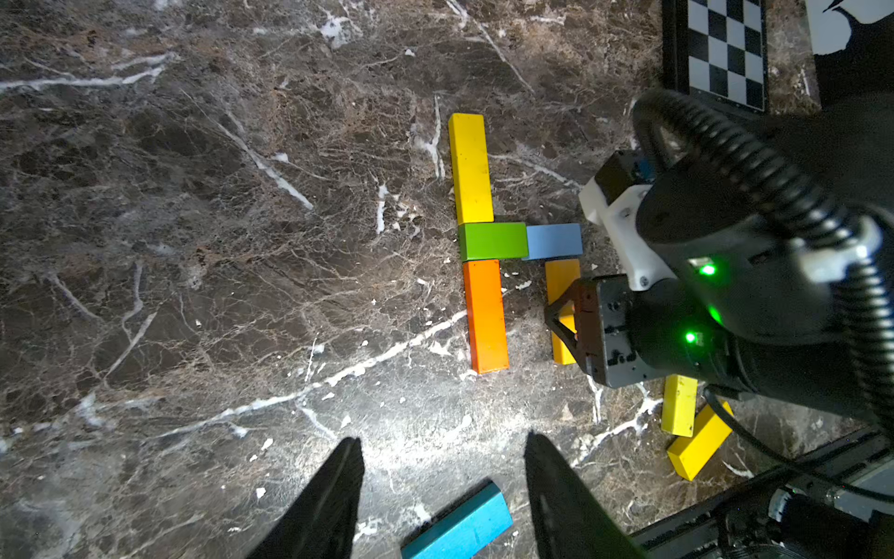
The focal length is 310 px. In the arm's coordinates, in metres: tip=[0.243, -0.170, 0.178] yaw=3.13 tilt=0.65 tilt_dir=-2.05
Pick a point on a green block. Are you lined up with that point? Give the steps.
Green block: at (492, 240)
Spot straight below the gripper: (372, 361)
Gap right in the image ≈ 0.098 m
Gap up in the image ≈ 0.093 m
Image right, in the arm's axes = (cos(yaw), sin(yaw)) = (cos(3.13), sin(3.13)) = (-1.000, 0.012)
Image up, in the arm's axes = (-sin(yaw), cos(yaw)) = (-0.012, -1.000)
Move = gap right × image right + gap up × image up = 0.098 × (-1.000, 0.012) + 0.093 × (-0.012, -1.000) = (-0.099, -0.092) m
New position = tip + move = (0.243, -0.170) + (-0.099, -0.092) = (0.144, -0.262) m
Length of the move = √((-0.099)² + (-0.092)²) = 0.135 m
Lined up (within 0.02 m)? 0.135 ≥ 0.02, so no
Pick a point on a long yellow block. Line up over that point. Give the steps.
Long yellow block: at (469, 169)
Spot straight below the gripper: (372, 361)
Gap right in the image ≈ 0.077 m
Gap up in the image ≈ 0.151 m
Image right, in the arm's axes = (cos(yaw), sin(yaw)) = (cos(3.13), sin(3.13)) = (-1.000, 0.012)
Image up, in the arm's axes = (-sin(yaw), cos(yaw)) = (-0.012, -1.000)
Move = gap right × image right + gap up × image up = 0.077 × (-1.000, 0.012) + 0.151 × (-0.012, -1.000) = (-0.079, -0.150) m
New position = tip + move = (0.243, -0.170) + (-0.079, -0.150) = (0.164, -0.320) m
Length of the move = √((-0.079)² + (-0.150)²) = 0.170 m
Lined up before moving (within 0.02 m)? 0.170 ≥ 0.02, so no
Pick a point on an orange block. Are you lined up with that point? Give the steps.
Orange block: at (484, 316)
Spot straight below the gripper: (372, 361)
Gap right in the image ≈ 0.091 m
Gap up in the image ≈ 0.032 m
Image right, in the arm's axes = (cos(yaw), sin(yaw)) = (cos(3.13), sin(3.13)) = (-1.000, 0.012)
Image up, in the arm's axes = (-sin(yaw), cos(yaw)) = (-0.012, -1.000)
Move = gap right × image right + gap up × image up = 0.091 × (-1.000, 0.012) + 0.032 × (-0.012, -1.000) = (-0.091, -0.031) m
New position = tip + move = (0.243, -0.170) + (-0.091, -0.031) = (0.152, -0.201) m
Length of the move = √((-0.091)² + (-0.031)²) = 0.096 m
Lined up (within 0.02 m)? 0.096 ≥ 0.02, so no
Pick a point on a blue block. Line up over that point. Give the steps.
Blue block: at (554, 240)
Spot straight below the gripper: (372, 361)
Gap right in the image ≈ 0.163 m
Gap up in the image ≈ 0.097 m
Image right, in the arm's axes = (cos(yaw), sin(yaw)) = (cos(3.13), sin(3.13)) = (-1.000, 0.012)
Image up, in the arm's axes = (-sin(yaw), cos(yaw)) = (-0.012, -1.000)
Move = gap right × image right + gap up × image up = 0.163 × (-1.000, 0.012) + 0.097 × (-0.012, -1.000) = (-0.164, -0.095) m
New position = tip + move = (0.243, -0.170) + (-0.164, -0.095) = (0.079, -0.265) m
Length of the move = √((-0.164)² + (-0.095)²) = 0.190 m
Lined up before moving (within 0.02 m)? 0.190 ≥ 0.02, so no
